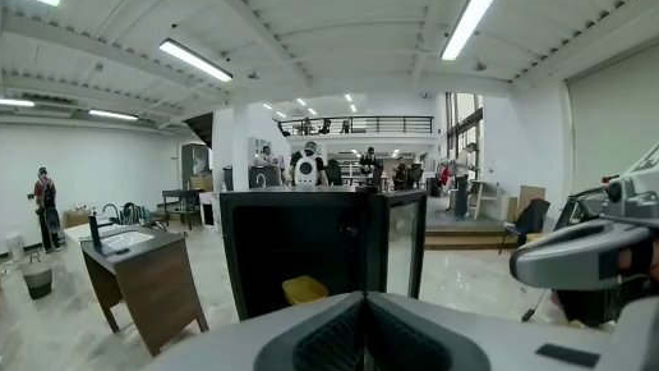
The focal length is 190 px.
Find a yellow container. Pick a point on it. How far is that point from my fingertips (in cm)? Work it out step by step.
Where the fingertips would meet: at (368, 288), depth ~ 11.0 cm
Yellow container: at (304, 291), depth ~ 63.6 cm
Ahead = object depth - fingertip depth = 63.6 - 11.0 = 52.6 cm
Right of the fingertips ~ -18.9 cm
Down from the fingertips ~ 27.1 cm
Straight-line distance = sqrt(ahead**2 + right**2 + down**2) = sqrt(52.6**2 + (-18.9)**2 + 27.1**2) = 62.1 cm
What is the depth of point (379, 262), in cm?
40.9
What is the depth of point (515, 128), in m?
2.844
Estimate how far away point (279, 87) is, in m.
3.390
